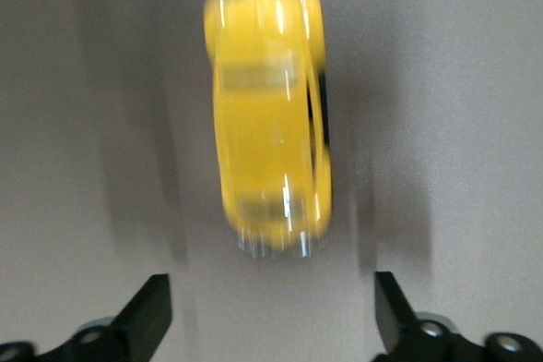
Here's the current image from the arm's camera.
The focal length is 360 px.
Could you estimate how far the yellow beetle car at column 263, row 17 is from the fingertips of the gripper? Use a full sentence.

The yellow beetle car lies roughly 4.5 in from the fingertips.

